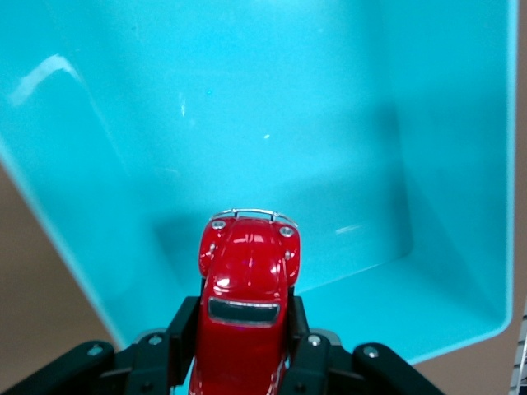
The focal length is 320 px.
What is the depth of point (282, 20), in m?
0.225
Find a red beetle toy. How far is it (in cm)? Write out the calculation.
Location: (249, 250)
Edges: (200, 300), (287, 306)
Span in the image = √((287 − 200)² + (306 − 300)²) = 87 px
True span ≈ 3.5 cm
Depth = focal length × true span ÷ span in the image = 320 × 3.5 ÷ 87 = 12.9 cm
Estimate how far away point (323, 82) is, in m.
0.244
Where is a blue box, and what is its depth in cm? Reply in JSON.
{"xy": [356, 118], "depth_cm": 25.8}
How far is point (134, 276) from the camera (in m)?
0.210
